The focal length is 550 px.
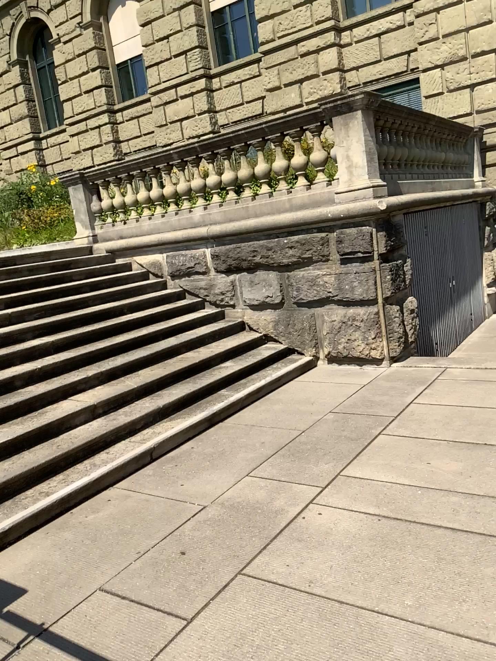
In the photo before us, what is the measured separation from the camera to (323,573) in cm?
256

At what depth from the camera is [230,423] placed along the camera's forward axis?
16.0ft

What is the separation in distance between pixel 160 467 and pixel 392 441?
171cm

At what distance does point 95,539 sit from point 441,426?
2624 millimetres

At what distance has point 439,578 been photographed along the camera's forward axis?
95.4 inches

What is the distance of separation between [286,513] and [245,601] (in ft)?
2.57

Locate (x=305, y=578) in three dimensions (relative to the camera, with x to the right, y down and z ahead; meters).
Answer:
(0.27, 1.18, 2.55)

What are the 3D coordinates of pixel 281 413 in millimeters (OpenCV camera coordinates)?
(315, 813, 4977)

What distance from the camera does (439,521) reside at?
9.47 ft

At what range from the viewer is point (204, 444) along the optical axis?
4.49 meters

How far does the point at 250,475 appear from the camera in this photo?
3.76 meters

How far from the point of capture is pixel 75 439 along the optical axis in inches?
168

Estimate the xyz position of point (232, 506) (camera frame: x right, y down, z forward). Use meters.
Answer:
(-0.09, 1.11, 3.35)

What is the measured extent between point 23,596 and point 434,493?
2.28 meters

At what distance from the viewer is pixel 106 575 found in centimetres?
280

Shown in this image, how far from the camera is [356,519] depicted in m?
3.01
